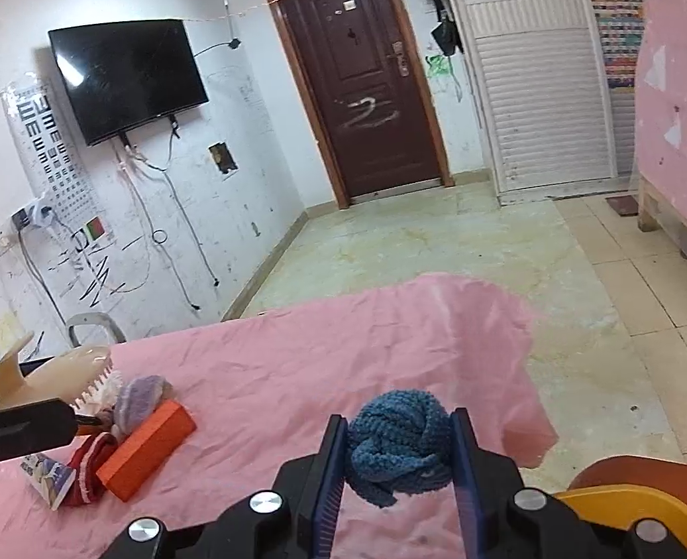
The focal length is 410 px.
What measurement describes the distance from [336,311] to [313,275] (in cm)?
199.1

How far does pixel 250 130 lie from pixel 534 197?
191.9 centimetres

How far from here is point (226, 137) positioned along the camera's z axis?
235.2 centimetres

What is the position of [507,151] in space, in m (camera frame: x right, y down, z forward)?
(0.934, -0.776, 2.172)

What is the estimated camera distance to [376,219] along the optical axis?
2771mm

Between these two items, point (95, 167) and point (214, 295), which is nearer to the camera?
point (95, 167)

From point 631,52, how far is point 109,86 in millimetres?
2683

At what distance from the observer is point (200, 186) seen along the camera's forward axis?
2.057 m

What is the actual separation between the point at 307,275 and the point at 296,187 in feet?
3.613

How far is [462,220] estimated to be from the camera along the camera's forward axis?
7.634ft

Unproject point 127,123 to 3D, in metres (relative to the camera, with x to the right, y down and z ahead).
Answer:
(-0.952, -0.696, 1.501)

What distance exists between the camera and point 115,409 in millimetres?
296

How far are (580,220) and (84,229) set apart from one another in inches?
90.86

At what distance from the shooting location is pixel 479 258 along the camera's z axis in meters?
1.887

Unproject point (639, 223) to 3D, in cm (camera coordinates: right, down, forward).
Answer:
(143.4, -32.0, 160.1)

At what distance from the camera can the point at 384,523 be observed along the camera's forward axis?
168 millimetres

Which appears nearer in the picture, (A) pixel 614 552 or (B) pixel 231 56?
(A) pixel 614 552

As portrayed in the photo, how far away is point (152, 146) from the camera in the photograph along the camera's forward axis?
172.7 cm

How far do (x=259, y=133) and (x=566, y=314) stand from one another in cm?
233.2

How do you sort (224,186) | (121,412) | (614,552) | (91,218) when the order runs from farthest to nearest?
(224,186)
(91,218)
(121,412)
(614,552)

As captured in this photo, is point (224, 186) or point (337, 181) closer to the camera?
point (224, 186)

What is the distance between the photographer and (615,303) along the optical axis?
128.3cm

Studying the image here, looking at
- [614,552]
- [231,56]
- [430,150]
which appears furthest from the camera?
[430,150]
